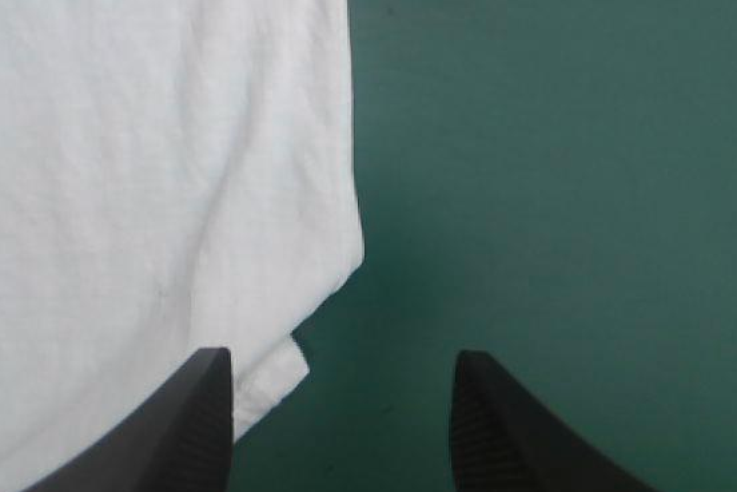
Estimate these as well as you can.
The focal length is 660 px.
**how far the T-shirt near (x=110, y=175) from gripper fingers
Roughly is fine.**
160 millimeters

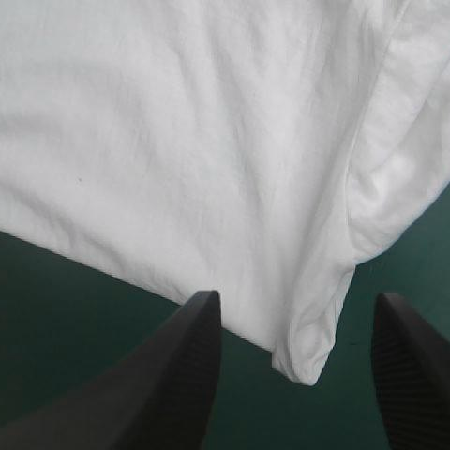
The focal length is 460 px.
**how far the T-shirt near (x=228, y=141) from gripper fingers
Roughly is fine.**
185 millimeters

